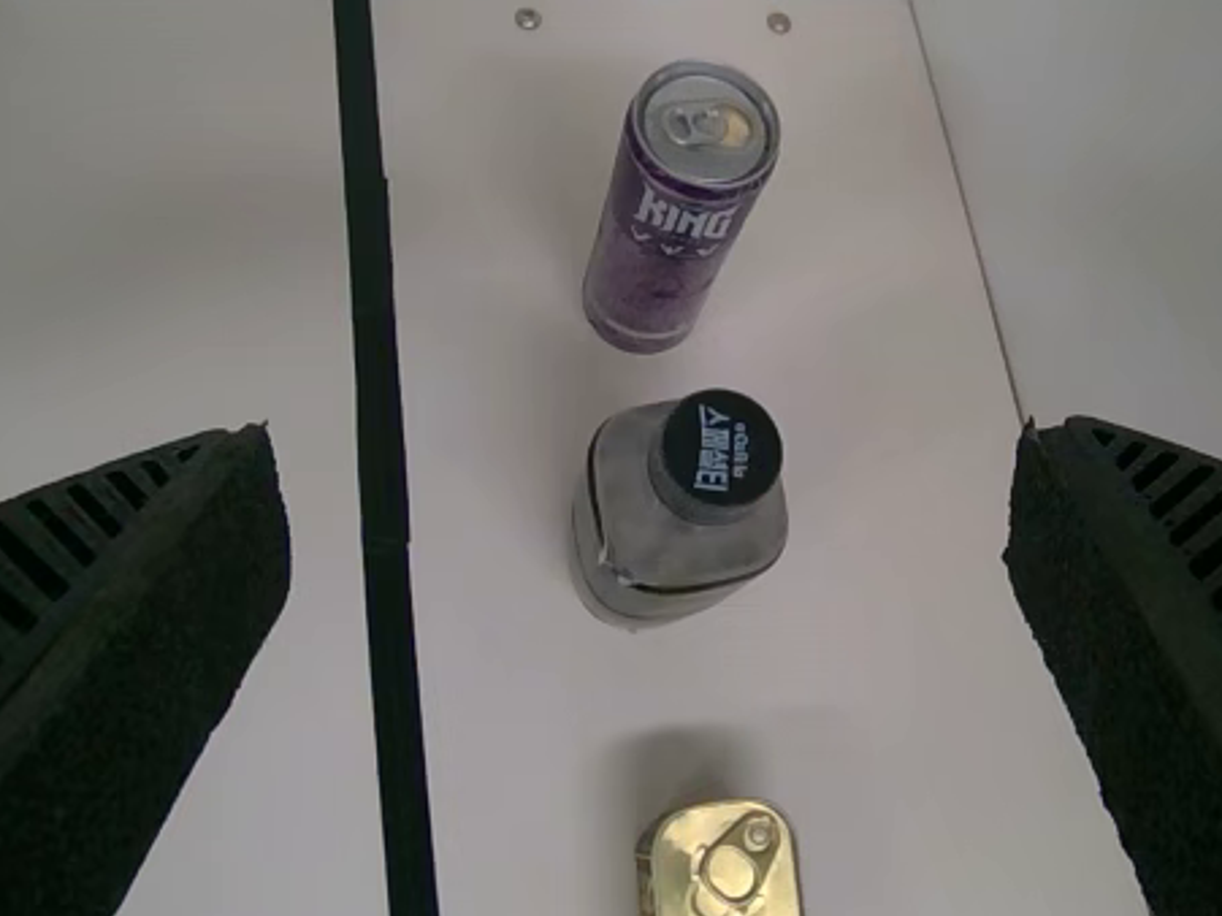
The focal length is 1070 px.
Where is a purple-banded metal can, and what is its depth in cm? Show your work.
Pixel: (697, 161)
Edges: (610, 191), (741, 225)
Apparent span = sqrt((741 - 610)^2 + (225 - 191)^2) = 135 px
Actual span: about 5.2 cm
Depth = focal length * actual span / apparent span = 1070 * 5.2 / 135 = 41.2 cm
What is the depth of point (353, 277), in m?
0.490
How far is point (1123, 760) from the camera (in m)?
0.083
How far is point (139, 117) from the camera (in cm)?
49.4
